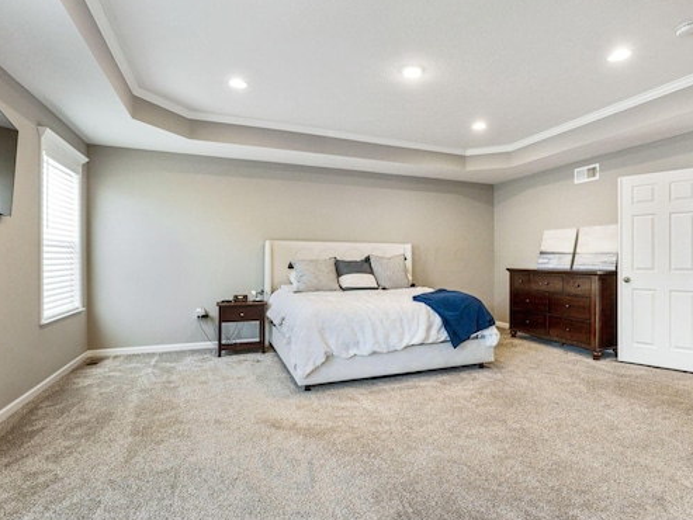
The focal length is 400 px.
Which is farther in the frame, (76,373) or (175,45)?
(76,373)

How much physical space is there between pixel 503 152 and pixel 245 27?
389 cm

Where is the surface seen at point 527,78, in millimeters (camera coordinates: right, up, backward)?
(1551, 1552, -3258)

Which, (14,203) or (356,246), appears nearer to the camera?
(14,203)

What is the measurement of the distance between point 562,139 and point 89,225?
5502 mm

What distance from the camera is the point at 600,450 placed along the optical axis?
7.06ft

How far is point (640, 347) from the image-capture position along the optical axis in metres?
3.85

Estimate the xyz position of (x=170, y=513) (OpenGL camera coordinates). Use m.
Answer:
(-0.74, -1.09, -1.77)

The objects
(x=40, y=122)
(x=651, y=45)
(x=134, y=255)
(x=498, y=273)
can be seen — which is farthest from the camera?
(x=498, y=273)

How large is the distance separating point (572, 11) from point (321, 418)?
3.09 metres

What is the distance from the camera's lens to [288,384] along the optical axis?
3.55 meters

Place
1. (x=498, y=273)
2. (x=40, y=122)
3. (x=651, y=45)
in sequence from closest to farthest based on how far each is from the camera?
(x=651, y=45) → (x=40, y=122) → (x=498, y=273)

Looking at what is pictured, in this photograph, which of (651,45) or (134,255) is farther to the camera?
(134,255)

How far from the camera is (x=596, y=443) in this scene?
7.33 ft

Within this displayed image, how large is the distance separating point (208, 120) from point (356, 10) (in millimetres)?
2532

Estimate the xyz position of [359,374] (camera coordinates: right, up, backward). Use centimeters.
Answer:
(12, -100, -347)

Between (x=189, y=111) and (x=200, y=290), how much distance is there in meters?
2.06

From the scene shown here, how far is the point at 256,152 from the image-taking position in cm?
482

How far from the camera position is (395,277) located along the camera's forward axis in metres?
5.05

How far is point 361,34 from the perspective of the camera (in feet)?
8.96

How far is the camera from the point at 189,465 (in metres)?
2.18

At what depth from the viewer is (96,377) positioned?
12.7ft

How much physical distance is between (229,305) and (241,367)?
755 millimetres
